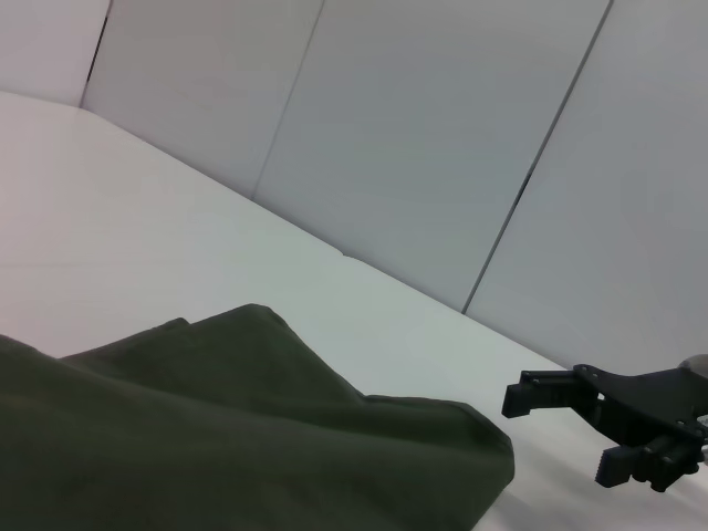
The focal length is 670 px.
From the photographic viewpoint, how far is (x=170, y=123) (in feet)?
3.555

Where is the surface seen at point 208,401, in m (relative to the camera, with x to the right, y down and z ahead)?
(-0.083, 0.079, 0.407)

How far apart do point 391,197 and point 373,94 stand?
142 mm

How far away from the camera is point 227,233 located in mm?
798

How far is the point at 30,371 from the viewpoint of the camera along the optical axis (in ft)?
1.189

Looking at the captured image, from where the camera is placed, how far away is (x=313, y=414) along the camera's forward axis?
43.9cm

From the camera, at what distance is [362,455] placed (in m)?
0.398

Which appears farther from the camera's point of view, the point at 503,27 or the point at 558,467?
the point at 503,27

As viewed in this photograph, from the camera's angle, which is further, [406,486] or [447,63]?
[447,63]

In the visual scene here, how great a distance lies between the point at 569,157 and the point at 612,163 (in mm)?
49

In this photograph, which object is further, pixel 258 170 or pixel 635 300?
pixel 258 170

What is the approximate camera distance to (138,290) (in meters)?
0.537

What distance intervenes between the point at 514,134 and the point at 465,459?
50.7 centimetres

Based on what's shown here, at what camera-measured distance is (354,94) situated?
3.051ft

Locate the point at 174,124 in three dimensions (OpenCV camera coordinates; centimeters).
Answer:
(-27.5, -23.3, 108.1)

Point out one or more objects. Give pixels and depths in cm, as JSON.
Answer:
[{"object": "shirt", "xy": [222, 433], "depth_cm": 37.0}]

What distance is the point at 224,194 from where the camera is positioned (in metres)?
0.991

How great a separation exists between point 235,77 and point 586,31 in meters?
0.501
